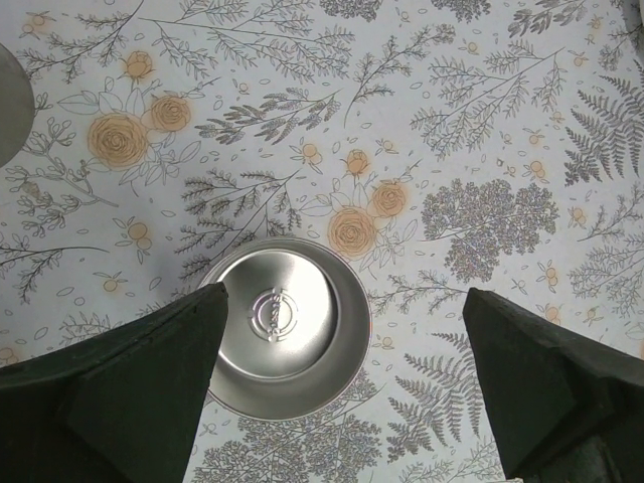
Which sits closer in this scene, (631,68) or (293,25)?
(293,25)

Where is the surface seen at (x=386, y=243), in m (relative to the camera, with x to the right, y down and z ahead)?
(0.053, 0.001, 0.348)

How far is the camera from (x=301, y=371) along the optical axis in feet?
1.078

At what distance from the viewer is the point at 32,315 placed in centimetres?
30.5

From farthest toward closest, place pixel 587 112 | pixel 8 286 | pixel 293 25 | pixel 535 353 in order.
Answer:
pixel 587 112 > pixel 293 25 > pixel 8 286 > pixel 535 353

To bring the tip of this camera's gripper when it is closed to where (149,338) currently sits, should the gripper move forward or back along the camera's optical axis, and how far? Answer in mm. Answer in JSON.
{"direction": "back", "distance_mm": 50}

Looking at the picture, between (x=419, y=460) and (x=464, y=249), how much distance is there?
0.592 feet

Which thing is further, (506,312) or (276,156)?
(276,156)

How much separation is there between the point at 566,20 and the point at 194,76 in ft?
1.083

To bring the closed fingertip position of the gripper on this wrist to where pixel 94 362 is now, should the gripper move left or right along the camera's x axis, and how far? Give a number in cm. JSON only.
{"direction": "left", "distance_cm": 5.1}

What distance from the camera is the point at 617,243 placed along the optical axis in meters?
0.386

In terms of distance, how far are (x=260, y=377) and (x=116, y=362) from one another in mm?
249

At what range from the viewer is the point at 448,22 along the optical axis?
0.359 meters

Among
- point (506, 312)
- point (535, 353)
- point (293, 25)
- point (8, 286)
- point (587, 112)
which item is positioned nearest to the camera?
point (535, 353)

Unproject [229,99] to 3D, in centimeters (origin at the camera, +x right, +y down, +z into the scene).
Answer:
(-6.8, -10.6, 32.9)

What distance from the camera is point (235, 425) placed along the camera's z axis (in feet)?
1.074

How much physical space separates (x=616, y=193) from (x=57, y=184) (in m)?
0.465

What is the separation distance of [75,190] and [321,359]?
21.1 centimetres

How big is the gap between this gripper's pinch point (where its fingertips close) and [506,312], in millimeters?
55

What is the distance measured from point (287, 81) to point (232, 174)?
84 millimetres

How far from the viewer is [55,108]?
309mm

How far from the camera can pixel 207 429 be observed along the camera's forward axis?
12.75 inches

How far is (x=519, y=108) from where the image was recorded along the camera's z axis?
14.55 inches

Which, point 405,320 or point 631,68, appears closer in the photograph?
point 405,320

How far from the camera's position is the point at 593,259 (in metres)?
0.382

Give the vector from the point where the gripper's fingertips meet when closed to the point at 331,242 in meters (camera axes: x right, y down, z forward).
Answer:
(0.000, -0.020, 0.192)

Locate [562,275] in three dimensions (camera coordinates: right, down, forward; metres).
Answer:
(0.219, 0.031, 0.376)
